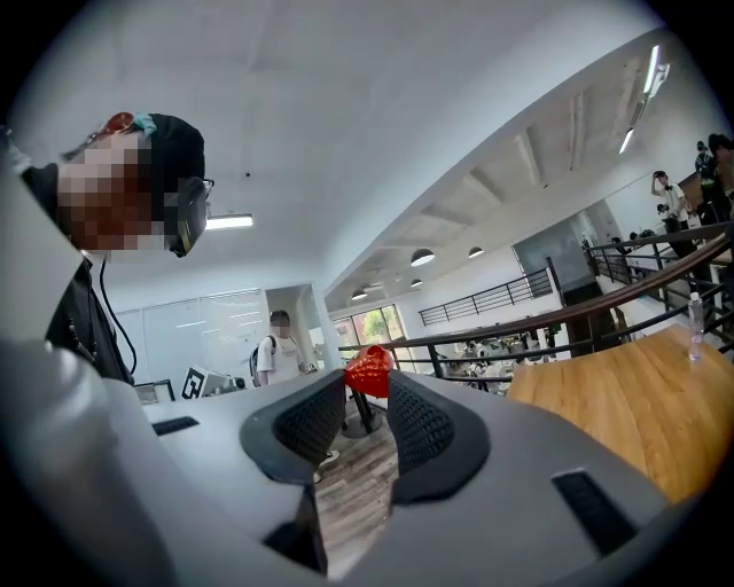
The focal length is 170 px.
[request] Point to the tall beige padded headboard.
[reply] The camera can't see the tall beige padded headboard from here.
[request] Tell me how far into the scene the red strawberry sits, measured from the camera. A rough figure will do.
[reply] 4 inches.
